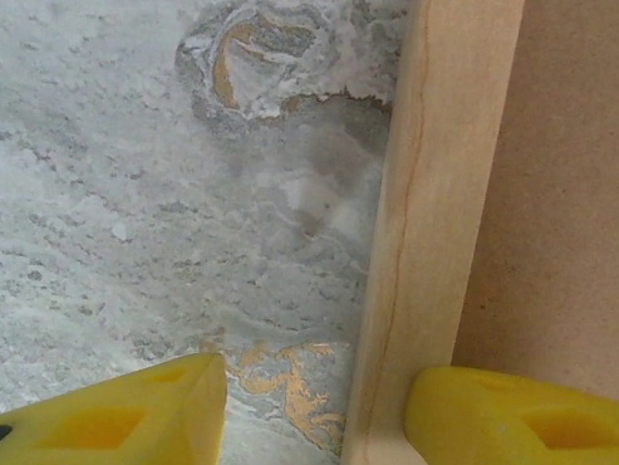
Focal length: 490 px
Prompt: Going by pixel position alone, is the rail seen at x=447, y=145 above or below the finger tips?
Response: In the picture, the rail seen at x=447, y=145 is above the finger tips.

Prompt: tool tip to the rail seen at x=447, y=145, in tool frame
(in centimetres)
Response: Shift 1.8cm to the right, 4.5cm up and 0.6cm forward.

